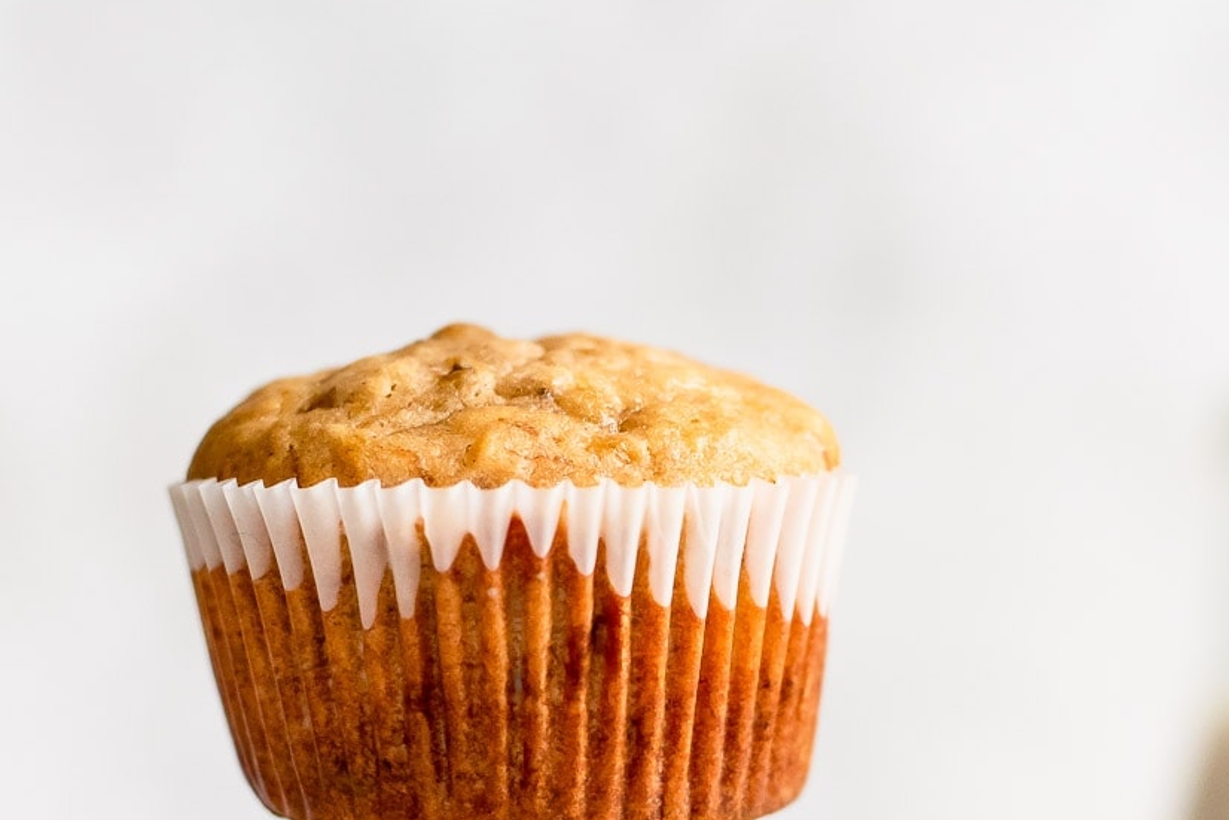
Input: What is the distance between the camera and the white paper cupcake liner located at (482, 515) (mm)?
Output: Approx. 428 millimeters.
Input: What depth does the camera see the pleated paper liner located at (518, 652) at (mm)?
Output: Approx. 433 millimeters.
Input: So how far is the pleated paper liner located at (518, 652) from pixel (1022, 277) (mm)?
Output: Approx. 489 millimeters.
